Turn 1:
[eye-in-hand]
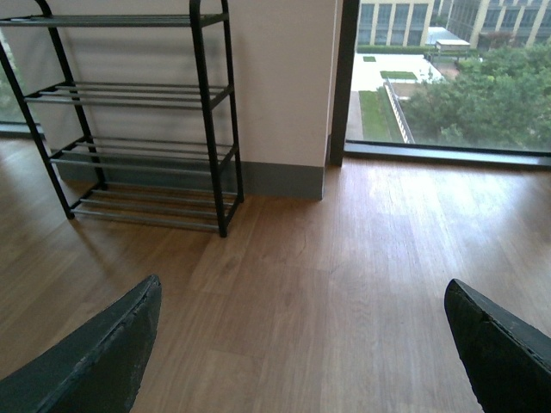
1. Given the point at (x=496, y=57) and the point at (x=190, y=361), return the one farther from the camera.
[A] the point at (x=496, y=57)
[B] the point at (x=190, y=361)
A
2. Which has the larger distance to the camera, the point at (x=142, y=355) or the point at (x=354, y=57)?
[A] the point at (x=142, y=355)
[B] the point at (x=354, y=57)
B
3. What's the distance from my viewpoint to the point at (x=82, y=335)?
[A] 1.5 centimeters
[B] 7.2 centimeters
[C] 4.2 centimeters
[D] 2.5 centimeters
B
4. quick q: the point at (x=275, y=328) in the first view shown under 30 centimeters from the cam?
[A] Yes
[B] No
B
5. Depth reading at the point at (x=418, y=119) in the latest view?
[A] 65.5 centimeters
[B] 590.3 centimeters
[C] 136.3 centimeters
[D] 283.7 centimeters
C
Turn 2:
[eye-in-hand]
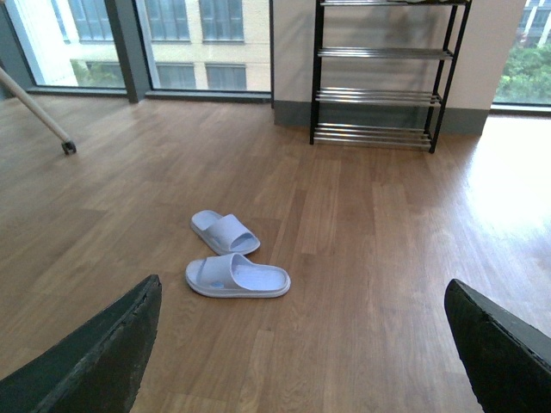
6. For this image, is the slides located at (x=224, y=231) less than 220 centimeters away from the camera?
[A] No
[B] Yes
B
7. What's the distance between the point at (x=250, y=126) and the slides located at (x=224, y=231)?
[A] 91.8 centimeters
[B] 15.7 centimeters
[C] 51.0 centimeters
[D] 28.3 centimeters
A
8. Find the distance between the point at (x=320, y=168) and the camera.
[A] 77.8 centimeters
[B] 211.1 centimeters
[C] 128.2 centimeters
C
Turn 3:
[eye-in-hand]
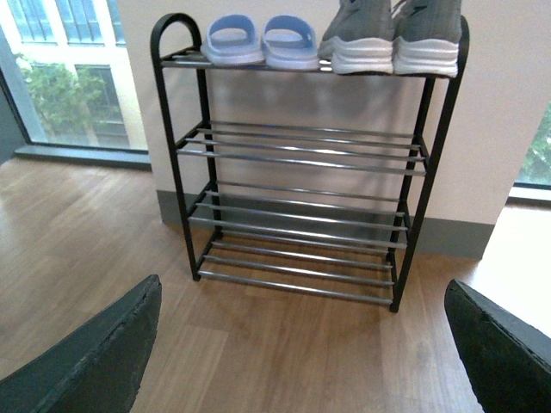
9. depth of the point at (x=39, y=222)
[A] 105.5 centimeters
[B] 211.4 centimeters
A
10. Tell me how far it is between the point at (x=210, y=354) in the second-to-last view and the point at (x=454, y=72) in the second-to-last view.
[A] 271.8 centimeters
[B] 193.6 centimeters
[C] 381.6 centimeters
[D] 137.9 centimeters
D
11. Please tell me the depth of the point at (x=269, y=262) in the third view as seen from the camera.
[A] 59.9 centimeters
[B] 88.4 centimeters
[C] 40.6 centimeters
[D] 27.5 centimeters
B
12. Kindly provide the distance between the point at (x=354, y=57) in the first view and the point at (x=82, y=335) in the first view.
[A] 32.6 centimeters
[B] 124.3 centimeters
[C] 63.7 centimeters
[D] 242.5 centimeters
B
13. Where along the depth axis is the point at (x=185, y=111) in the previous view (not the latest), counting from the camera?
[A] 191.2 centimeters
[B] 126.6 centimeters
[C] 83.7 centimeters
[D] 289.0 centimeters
A
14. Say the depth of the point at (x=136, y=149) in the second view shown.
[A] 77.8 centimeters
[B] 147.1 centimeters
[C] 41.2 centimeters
B
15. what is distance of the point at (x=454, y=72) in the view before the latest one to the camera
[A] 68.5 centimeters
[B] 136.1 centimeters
B
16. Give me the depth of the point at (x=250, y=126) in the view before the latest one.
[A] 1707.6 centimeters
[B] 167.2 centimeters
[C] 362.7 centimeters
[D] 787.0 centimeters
B
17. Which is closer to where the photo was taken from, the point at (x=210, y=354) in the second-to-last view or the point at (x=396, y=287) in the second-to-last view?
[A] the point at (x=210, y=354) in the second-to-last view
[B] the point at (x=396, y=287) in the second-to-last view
A
